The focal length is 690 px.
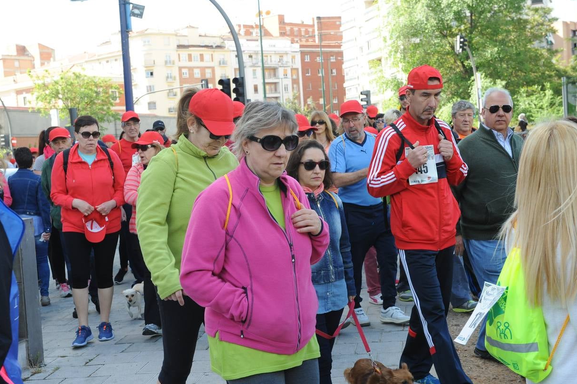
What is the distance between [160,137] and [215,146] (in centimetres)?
482

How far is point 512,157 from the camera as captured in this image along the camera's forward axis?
19.4ft

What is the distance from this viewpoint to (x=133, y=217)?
322 inches

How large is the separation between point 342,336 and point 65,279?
5.00 meters

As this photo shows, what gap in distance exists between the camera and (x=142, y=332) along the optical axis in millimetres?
7421

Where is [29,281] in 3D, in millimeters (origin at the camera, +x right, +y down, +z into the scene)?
(-2378, 821, 6282)

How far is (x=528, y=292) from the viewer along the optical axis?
2827 millimetres

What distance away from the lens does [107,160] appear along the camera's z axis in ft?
23.2

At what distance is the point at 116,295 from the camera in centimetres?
973

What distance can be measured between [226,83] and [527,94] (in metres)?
31.2

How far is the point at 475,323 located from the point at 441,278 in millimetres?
2033

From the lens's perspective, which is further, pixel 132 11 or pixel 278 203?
pixel 132 11

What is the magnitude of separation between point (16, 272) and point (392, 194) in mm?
3519

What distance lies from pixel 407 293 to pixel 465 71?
125 feet

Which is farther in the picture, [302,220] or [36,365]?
[36,365]

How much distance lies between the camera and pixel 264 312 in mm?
2813

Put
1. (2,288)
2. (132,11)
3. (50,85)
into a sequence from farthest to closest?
(50,85) > (132,11) > (2,288)

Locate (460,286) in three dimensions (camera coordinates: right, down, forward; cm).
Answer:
(188, 103, 752)

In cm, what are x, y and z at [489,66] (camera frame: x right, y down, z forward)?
(1216, -760, 4170)

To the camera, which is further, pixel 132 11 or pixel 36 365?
pixel 132 11

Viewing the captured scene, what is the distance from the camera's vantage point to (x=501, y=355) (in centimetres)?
290

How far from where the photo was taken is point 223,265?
2.92 metres

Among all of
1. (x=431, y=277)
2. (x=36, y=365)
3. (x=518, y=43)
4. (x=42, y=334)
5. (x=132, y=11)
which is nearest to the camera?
(x=431, y=277)
